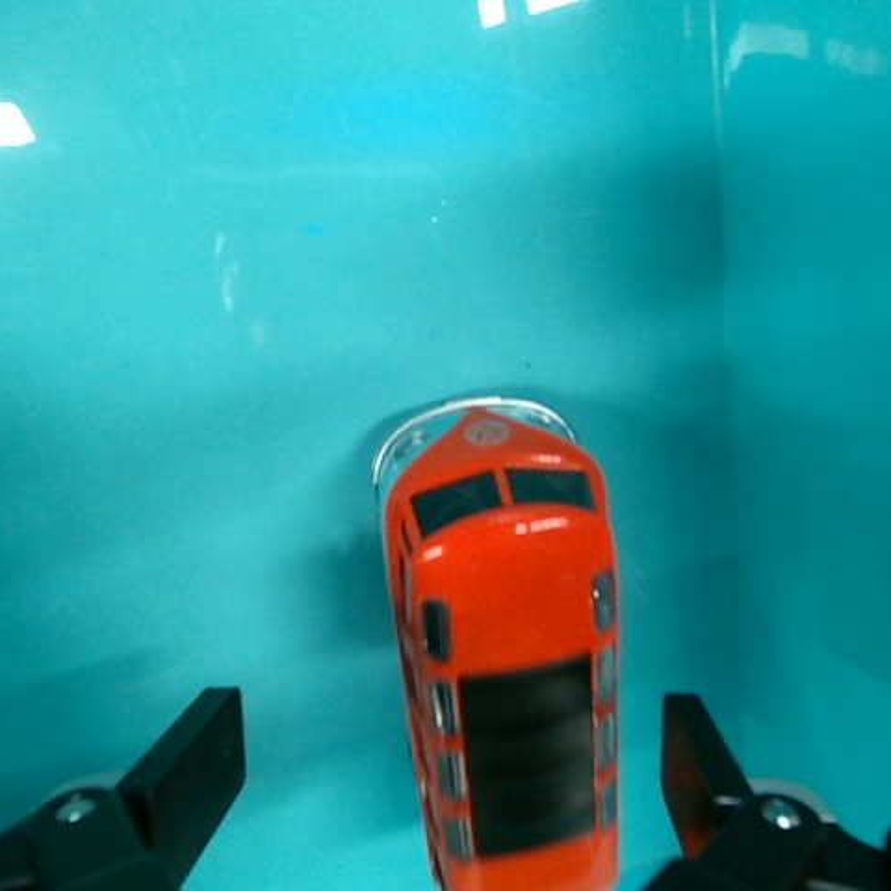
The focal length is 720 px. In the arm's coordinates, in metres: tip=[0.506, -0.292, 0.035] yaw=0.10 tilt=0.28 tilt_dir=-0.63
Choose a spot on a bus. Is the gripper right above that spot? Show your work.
Bus: at (507, 650)
Going straight down, the gripper lands at: (458, 709)
Gap right in the image: about 0.007 m
Gap up in the image: about 0.030 m
Image right, in the arm's axes = (cos(yaw), sin(yaw)) = (cos(0.10), sin(0.10)) = (0.995, 0.100)
Image up, in the arm's axes = (-sin(yaw), cos(yaw)) = (-0.100, 0.995)
Move = gap right * image right + gap up * image up = 0.007 * (0.995, 0.100) + 0.030 * (-0.100, 0.995) = (0.004, 0.031) m
Goal = tip + move = (0.506, -0.292) + (0.004, 0.031) = (0.510, -0.261) m
Distance to move = sqrt(0.004^2 + 0.031^2) = 0.031 m
Lined up (within 0.02 m)? 0.031 >= 0.02, so no
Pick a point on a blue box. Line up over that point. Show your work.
Blue box: at (875, 374)
Going straight down, the gripper lands at: (458, 709)
Gap right in the image: about 0.087 m
Gap up in the image: about 0.076 m
Image right, in the arm's axes = (cos(yaw), sin(yaw)) = (cos(0.10), sin(0.10)) = (0.995, 0.100)
Image up, in the arm's axes = (-sin(yaw), cos(yaw)) = (-0.100, 0.995)
Move = gap right * image right + gap up * image up = 0.087 * (0.995, 0.100) + 0.076 * (-0.100, 0.995) = (0.079, 0.084) m
Goal = tip + move = (0.506, -0.292) + (0.079, 0.084) = (0.585, -0.208) m
Distance to move = sqrt(0.079^2 + 0.084^2) = 0.115 m
Lined up to begin with (within 0.02 m)? 0.115 >= 0.02, so no
